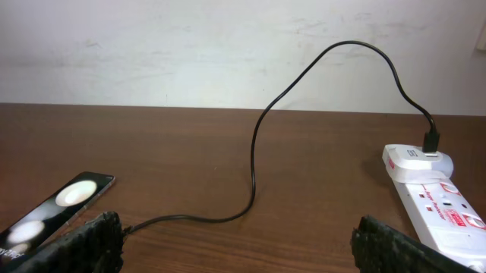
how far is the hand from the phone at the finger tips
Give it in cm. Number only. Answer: 36.1
